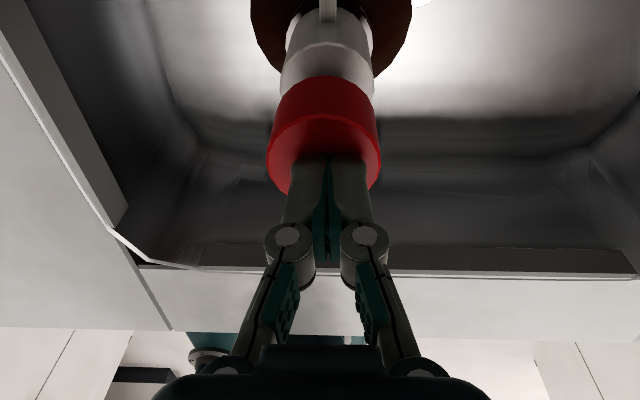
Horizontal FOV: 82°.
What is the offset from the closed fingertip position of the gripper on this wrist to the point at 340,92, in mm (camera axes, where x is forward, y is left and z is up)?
(6, -4, 35)

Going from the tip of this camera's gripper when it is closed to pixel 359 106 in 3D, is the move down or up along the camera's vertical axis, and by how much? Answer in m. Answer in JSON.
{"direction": "up", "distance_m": 0.030}

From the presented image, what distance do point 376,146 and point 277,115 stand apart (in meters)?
0.038

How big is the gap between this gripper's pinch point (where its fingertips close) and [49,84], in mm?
239

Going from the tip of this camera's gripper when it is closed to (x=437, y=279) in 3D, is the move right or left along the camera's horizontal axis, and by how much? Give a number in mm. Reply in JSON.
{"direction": "right", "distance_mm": 111}

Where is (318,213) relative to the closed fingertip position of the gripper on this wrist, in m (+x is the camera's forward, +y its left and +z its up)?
(-0.018, 0.003, -0.006)

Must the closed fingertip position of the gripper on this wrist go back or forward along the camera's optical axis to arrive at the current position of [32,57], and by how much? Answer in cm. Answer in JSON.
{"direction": "forward", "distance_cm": 11.4}

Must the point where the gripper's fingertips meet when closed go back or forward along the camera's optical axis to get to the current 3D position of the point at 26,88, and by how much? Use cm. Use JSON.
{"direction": "forward", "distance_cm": 11.3}

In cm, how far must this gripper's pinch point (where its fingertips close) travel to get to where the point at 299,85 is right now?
4.3

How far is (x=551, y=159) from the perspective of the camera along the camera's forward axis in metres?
0.476

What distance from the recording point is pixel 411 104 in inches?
17.43

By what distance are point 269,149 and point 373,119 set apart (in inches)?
1.56

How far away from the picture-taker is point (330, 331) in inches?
16.94

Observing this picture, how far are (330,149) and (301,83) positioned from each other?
0.031 metres

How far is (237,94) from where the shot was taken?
1.450 ft

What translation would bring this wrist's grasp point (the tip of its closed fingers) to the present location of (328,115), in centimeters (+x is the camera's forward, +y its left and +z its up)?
(-0.6, 0.0, 2.4)

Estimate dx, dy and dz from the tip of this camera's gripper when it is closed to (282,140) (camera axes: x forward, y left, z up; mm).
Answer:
(0, 15, 17)

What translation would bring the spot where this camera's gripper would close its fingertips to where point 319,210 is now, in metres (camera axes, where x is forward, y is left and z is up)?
(-0.017, 0.003, -0.005)

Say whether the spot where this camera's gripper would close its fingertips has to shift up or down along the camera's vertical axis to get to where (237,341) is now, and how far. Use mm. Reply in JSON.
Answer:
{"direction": "down", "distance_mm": 33}

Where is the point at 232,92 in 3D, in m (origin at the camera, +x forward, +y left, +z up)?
(0.441, 0.105, 0.129)
